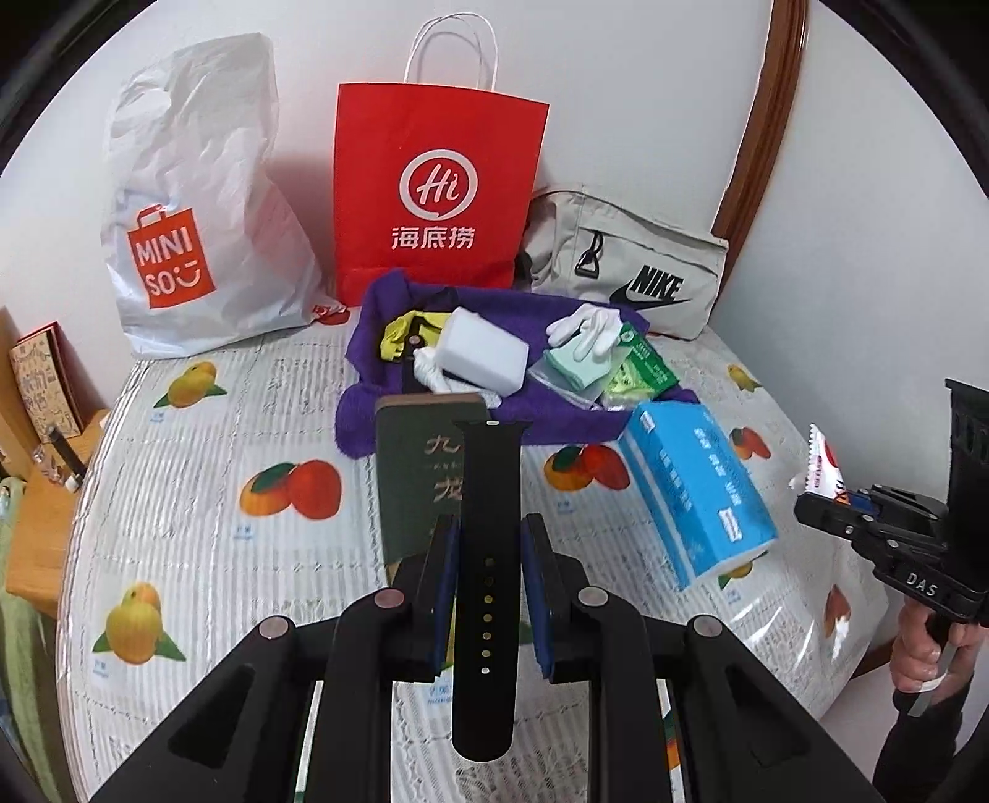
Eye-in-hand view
Prompt: Starting above the white sponge block @ (x=486, y=355), does the gripper need to move right in the image to reach the blue tissue pack?
[1] no [2] yes
Response: 2

Prompt: Sweeping a ruler's edge top-to-bottom across the picture, which object does it meet first, the blue tissue pack or the white sponge block @ (x=486, y=355)?
[1] the white sponge block [2] the blue tissue pack
Response: 1

Prompt: After a horizontal mirror of the image, is the white sponge block @ (x=486, y=355) found to the right or left of the blue tissue pack?
[1] right [2] left
Response: 1

